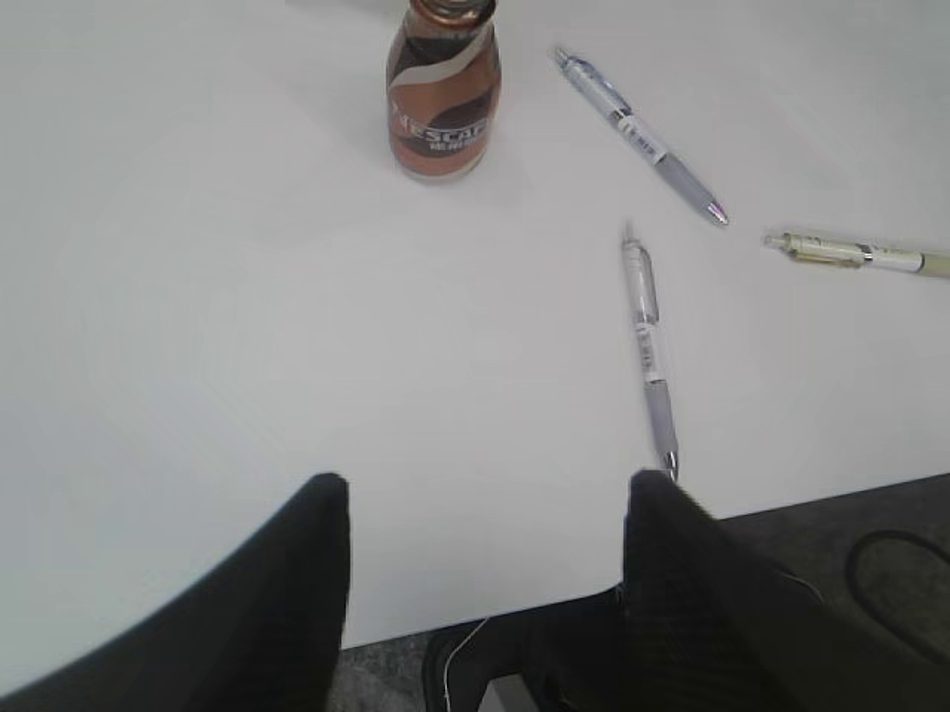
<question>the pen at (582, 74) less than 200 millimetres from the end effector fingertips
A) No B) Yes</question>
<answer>A)</answer>
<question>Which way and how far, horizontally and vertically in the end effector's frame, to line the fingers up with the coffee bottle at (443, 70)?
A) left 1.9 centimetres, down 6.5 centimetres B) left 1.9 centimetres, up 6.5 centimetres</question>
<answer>B)</answer>
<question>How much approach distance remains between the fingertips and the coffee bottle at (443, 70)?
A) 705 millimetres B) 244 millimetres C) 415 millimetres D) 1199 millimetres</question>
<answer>B)</answer>
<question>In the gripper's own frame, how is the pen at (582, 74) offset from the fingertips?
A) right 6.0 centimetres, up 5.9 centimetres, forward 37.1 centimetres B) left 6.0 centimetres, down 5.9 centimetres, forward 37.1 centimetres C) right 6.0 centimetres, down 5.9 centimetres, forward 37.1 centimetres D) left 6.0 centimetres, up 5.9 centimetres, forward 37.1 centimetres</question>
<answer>A)</answer>
